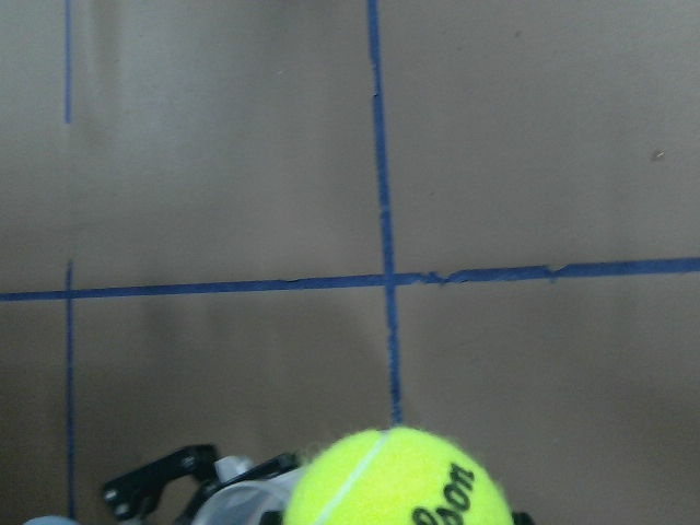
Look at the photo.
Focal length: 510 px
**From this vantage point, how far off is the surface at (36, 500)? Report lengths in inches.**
About 23.6 inches.

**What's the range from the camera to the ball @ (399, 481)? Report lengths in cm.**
About 12.5 centimetres.

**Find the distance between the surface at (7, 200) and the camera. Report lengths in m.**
About 0.649 metres.

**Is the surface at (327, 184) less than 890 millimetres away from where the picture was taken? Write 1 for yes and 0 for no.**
1

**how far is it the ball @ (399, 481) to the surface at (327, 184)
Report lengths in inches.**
About 14.0 inches.

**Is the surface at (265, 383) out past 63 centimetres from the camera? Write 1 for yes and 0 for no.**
0

